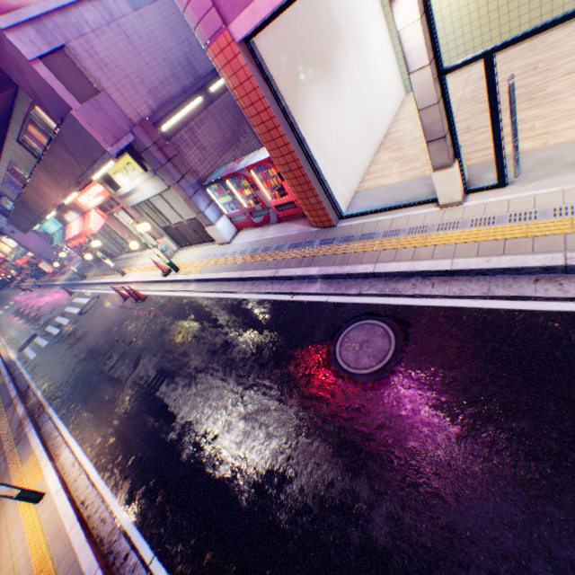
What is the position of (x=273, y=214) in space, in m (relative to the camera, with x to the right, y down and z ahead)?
(-0.44, -2.33, 9.16)

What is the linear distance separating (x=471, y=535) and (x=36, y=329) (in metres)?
24.9

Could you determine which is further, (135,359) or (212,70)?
(212,70)

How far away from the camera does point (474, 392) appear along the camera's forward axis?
3.65 m

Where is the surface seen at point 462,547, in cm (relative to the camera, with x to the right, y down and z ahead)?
(173, 257, 285)

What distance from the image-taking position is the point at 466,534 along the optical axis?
9.48 feet

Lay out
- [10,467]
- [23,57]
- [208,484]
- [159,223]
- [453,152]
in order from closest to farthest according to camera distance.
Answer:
[208,484]
[453,152]
[23,57]
[10,467]
[159,223]

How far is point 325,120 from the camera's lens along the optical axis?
7.18 m

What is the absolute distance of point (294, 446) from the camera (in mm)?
4445

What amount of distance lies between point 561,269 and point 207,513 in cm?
629

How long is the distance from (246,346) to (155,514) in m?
3.32

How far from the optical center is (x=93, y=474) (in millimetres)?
6488

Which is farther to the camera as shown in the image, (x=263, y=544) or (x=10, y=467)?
(x=10, y=467)

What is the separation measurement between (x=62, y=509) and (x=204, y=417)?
3571 millimetres

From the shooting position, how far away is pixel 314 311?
20.3 ft

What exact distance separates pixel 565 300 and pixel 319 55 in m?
7.24

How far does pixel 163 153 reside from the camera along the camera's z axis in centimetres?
876

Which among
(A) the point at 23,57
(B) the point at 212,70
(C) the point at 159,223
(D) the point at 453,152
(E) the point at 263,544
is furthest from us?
(C) the point at 159,223

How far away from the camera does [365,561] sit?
3152 millimetres

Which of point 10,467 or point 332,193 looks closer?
point 332,193

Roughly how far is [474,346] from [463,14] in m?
10.6

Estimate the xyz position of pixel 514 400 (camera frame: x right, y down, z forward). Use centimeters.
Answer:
(267, 133, 339)

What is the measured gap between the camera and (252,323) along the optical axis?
704 cm
